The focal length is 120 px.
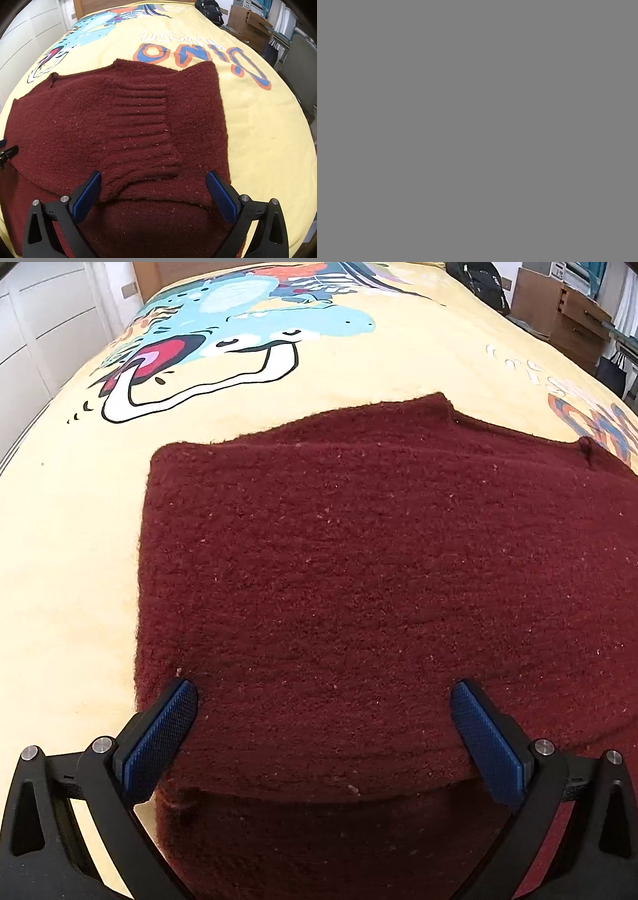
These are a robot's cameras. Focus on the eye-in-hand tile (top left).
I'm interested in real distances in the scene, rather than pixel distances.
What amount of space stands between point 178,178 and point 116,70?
0.604ft

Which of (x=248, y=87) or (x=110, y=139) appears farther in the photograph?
(x=248, y=87)

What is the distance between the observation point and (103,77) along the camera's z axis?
0.461 ft

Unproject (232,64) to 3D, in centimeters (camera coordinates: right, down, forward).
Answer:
(16.1, -14.3, 20.7)

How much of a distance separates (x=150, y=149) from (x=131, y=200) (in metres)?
0.05

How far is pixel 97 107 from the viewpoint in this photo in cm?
12.5

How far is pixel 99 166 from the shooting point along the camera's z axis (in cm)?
10.2

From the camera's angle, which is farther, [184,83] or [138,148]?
[184,83]

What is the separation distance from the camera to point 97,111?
4.85 inches

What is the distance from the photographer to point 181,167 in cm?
10.3

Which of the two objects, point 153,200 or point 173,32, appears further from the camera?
point 173,32

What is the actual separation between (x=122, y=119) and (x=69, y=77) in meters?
0.18

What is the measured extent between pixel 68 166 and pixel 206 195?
0.458 feet

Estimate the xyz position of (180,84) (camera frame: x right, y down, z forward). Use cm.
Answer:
(2.7, -5.2, 13.8)

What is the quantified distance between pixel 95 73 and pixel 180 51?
7.14 inches

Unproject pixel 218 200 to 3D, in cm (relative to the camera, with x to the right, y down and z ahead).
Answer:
(4.6, 5.3, 7.3)

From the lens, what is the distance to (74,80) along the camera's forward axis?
177 mm

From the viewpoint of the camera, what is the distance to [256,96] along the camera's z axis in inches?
6.72

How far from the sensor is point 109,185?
9.3 cm

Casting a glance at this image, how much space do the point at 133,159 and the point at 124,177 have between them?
1.8 cm

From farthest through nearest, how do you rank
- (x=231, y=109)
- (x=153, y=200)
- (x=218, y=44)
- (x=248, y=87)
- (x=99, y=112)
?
(x=218, y=44)
(x=248, y=87)
(x=231, y=109)
(x=99, y=112)
(x=153, y=200)

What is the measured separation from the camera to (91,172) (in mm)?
100

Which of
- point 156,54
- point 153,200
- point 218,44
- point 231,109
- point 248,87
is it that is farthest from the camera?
point 218,44
